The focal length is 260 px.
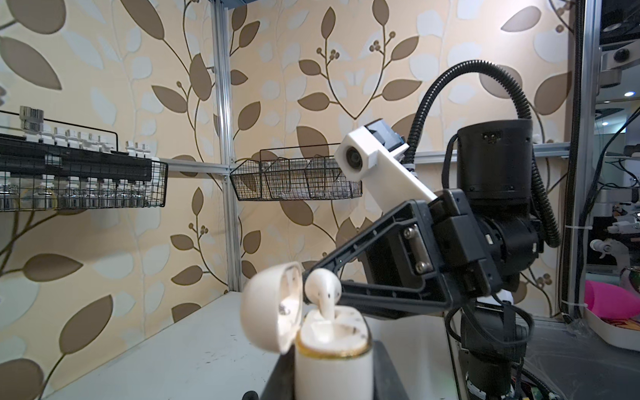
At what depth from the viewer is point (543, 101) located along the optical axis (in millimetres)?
608

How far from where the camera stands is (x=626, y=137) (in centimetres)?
54.1

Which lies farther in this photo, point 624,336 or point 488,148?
point 624,336

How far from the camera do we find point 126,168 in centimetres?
49.1

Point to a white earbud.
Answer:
(323, 293)

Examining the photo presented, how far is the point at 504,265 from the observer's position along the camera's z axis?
18.8 centimetres

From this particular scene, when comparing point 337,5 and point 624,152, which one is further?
point 337,5

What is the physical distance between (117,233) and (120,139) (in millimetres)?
210

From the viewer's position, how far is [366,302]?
0.478 ft

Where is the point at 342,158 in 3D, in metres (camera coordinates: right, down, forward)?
(0.020, -0.032, 0.218)

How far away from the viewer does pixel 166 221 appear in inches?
29.38

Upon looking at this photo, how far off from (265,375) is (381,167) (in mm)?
471

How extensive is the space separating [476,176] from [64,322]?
761 mm

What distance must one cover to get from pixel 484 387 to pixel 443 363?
112 millimetres

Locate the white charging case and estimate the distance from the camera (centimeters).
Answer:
(332, 378), 6.1 centimeters

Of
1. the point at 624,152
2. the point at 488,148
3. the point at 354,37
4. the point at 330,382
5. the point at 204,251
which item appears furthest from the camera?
the point at 204,251

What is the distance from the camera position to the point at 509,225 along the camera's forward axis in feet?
0.658

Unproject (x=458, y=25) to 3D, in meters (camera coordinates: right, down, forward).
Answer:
(0.371, -0.434, 0.677)

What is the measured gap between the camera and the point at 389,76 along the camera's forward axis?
74.8cm
